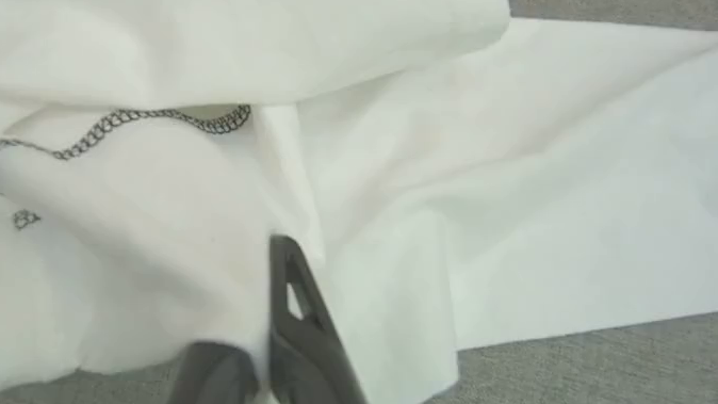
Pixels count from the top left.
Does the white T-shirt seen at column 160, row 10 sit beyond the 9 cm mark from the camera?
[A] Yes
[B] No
[A]
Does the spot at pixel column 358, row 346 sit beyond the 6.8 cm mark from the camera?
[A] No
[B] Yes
[B]
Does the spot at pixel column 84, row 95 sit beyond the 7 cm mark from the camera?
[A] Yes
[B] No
[A]
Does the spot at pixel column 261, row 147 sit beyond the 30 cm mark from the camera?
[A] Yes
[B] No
[B]
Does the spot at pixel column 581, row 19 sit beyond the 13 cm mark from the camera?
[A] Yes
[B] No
[A]
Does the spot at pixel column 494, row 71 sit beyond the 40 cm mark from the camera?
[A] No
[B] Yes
[A]
